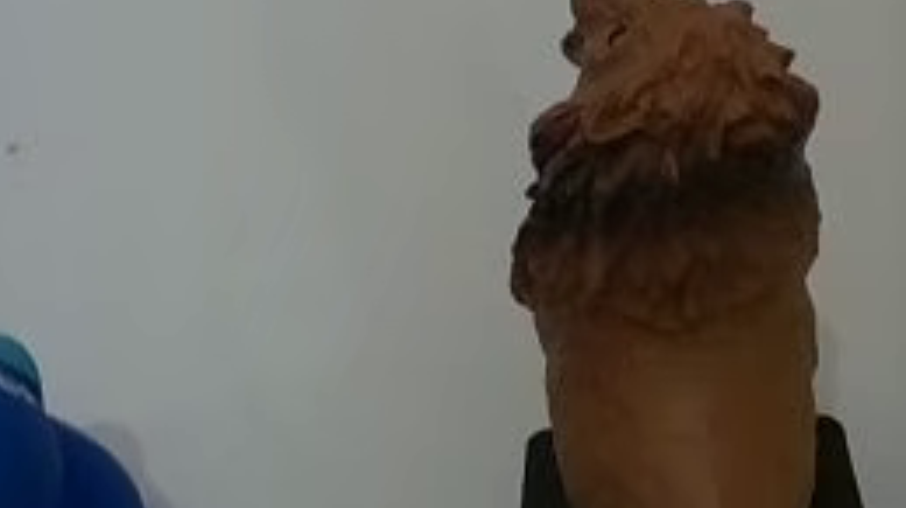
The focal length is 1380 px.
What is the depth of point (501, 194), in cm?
21.4
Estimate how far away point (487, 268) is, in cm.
20.7
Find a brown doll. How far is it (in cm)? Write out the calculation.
Location: (669, 232)
Edge pixels: (543, 346), (813, 346)
Size in the image = 813 - 543 = 270 px
Actual size ~ 3.0 cm
Distance = focal length * actual size / size in the image = 1380 * 3.0 / 270 = 15.3 cm
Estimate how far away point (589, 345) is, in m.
0.149
